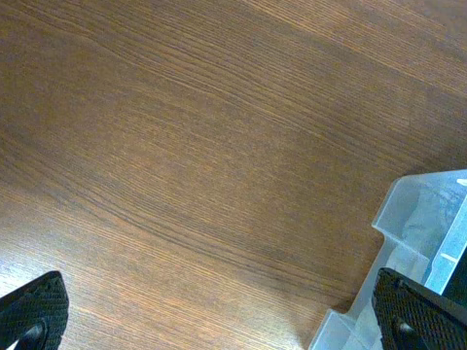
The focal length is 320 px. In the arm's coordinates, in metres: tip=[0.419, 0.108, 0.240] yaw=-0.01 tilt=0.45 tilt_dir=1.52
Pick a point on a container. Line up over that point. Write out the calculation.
Container: pixel (434, 205)
Going straight down, the gripper lands at: (217, 204)
Gap right in the picture ≈ 0.196 m
Gap up in the picture ≈ 0.007 m
Picture right, in the arm's axes = (cos(yaw), sin(yaw)) = (cos(-0.01), sin(-0.01)) = (1.000, -0.010)
Picture up, in the arm's axes = (-sin(yaw), cos(yaw)) = (0.010, 1.000)
Move = gap right × picture right + gap up × picture up = 0.196 × (1.000, -0.010) + 0.007 × (0.010, 1.000) = (0.196, 0.005) m
New position = tip + move = (0.419, 0.108) + (0.196, 0.005) = (0.615, 0.113) m
Distance to move = √(0.196² + 0.005²) = 0.196 m
Lined up before the move (within 0.02 m)? 0.196 ≥ 0.02, so no
